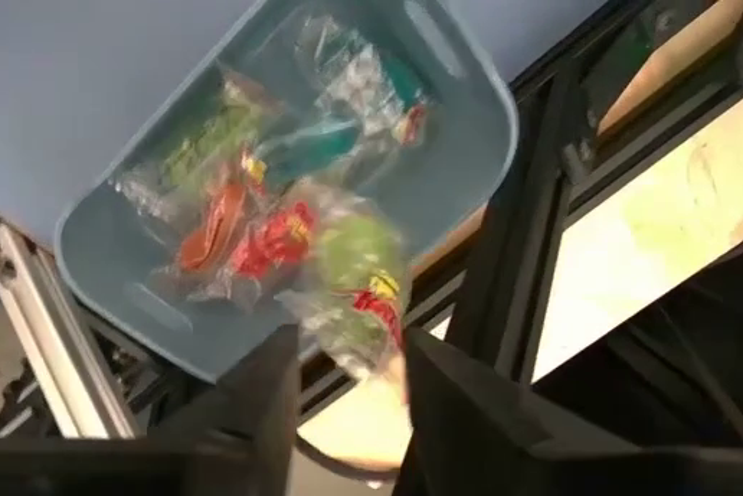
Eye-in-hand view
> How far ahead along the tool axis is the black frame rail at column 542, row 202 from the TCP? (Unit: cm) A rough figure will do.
Only counting the approach direction, the black frame rail at column 542, row 202 is forward of the fingertip plane by 6 centimetres.
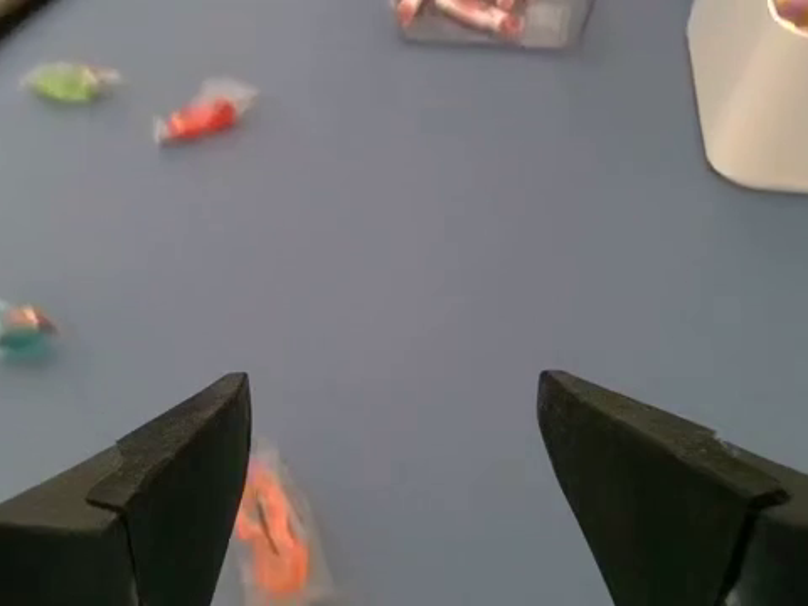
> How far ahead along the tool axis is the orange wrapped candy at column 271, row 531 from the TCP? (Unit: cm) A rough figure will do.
Only counting the approach direction, the orange wrapped candy at column 271, row 531 is forward of the fingertip plane by 6 centimetres.
